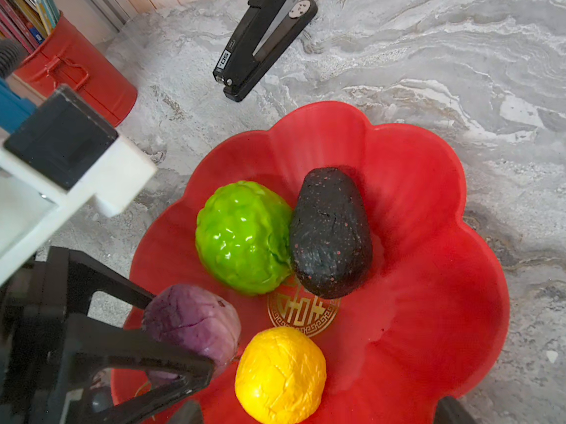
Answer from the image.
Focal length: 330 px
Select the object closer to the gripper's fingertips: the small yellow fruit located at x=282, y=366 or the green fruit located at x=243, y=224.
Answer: the small yellow fruit
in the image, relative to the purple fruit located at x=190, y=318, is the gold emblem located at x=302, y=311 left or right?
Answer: right
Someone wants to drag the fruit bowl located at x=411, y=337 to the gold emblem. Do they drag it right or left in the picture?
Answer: left
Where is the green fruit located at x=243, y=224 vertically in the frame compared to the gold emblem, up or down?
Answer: up
